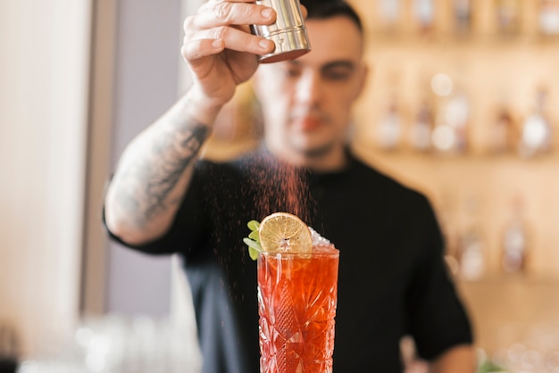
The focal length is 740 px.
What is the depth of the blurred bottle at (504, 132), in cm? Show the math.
Edge pixels: (503, 104), (498, 153)
True size ~ 23.8 cm
Apparent size = sqrt((503 - 498)**2 + (153 - 104)**2) = 49 px
Depth = focal length * true size / apparent size = 740 * 23.8 / 49 = 359.4 cm
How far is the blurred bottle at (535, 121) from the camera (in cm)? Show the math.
Edge pixels: (540, 89), (535, 155)
True size ~ 31.9 cm
Apparent size = sqrt((540 - 535)**2 + (155 - 89)**2) = 66 px
Depth = focal length * true size / apparent size = 740 * 31.9 / 66 = 357.7 cm
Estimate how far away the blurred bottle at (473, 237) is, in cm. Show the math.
Edge pixels: (472, 194), (472, 280)
True size ~ 40.7 cm
Apparent size = 280 - 194 = 86 px
Depth = focal length * true size / apparent size = 740 * 40.7 / 86 = 350.2 cm
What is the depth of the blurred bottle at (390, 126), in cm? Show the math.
Edge pixels: (391, 97), (391, 149)
True size ~ 24.9 cm
Apparent size = 149 - 97 = 52 px
Depth = focal length * true size / apparent size = 740 * 24.9 / 52 = 354.3 cm
